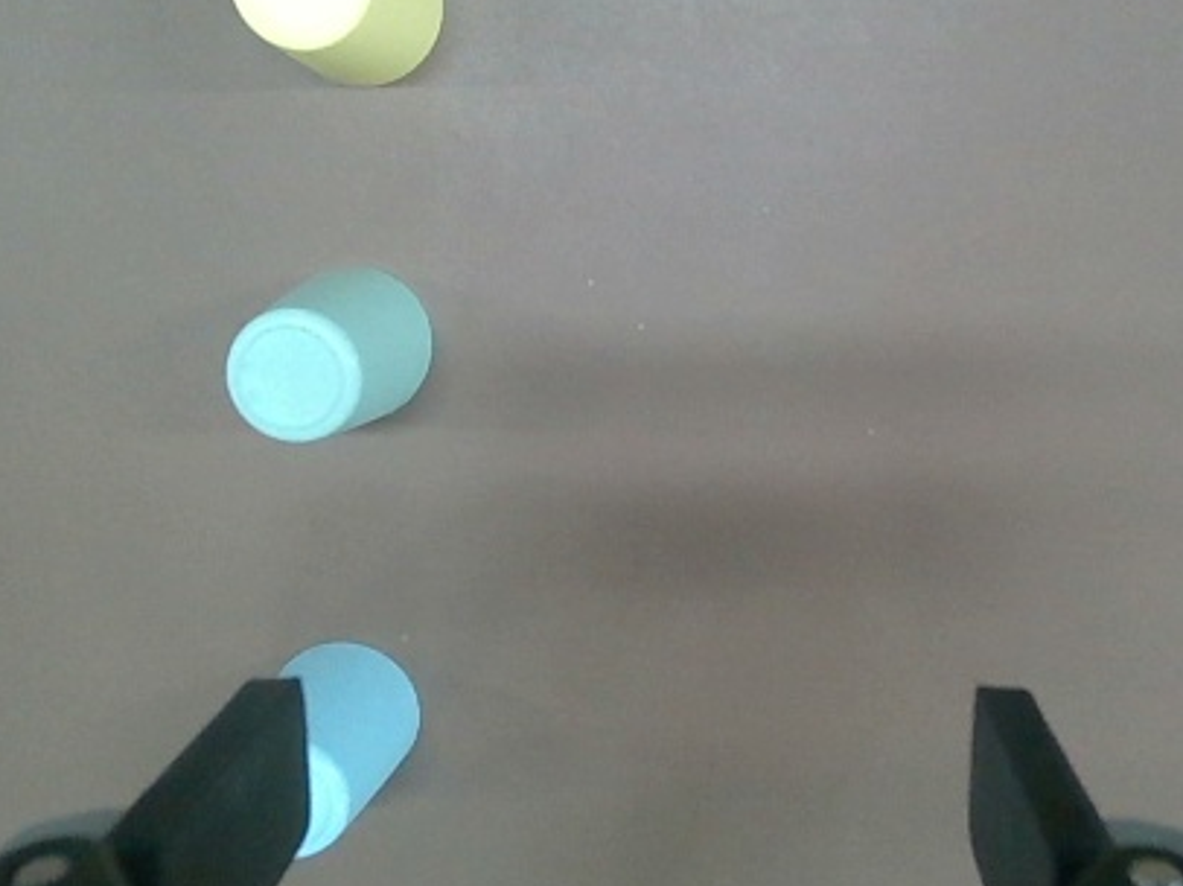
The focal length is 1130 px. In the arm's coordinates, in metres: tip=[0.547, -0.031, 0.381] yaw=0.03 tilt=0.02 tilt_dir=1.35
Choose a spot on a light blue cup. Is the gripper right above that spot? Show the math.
Light blue cup: pixel (333, 357)
Where the gripper would land: (694, 345)
Gap right in the image ≈ -0.146 m
Gap up in the image ≈ 0.009 m
Image right, in the arm's axes = (cos(yaw), sin(yaw)) = (cos(0.03), sin(0.03)) = (1.000, 0.030)
Image up, in the arm's axes = (-sin(yaw), cos(yaw)) = (-0.030, 1.000)
Move = gap right * image right + gap up * image up = -0.146 * (1.000, 0.030) + 0.009 * (-0.030, 1.000) = (-0.146, 0.005) m
Target = tip + move = (0.547, -0.031) + (-0.146, 0.005) = (0.401, -0.026) m
Length of the move = sqrt((-0.146)^2 + 0.005^2) = 0.146 m
Lined up (within 0.02 m)? 0.146 >= 0.02, so no
